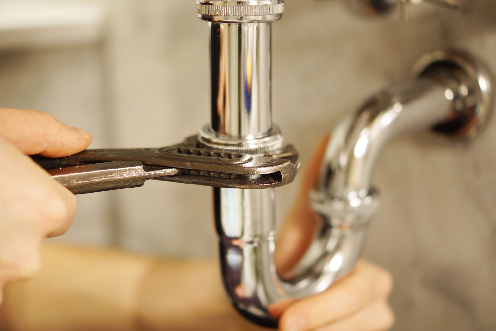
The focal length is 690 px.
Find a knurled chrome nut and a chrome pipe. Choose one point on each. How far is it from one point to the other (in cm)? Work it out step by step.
Knurled chrome nut: at (242, 144), depth ≈ 34.2 cm
Chrome pipe: at (241, 80), depth ≈ 34.0 cm
Offset across the image ≈ 3.1 cm
Depth offset = 34.2 - 34.0 = 0.2 cm
Straight-line distance = √(offset across the image² + depth offset²) = √(3.1² + 0.2²) = 3.1 cm
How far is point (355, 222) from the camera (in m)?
0.44
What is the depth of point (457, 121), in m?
0.48
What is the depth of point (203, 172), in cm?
32.7
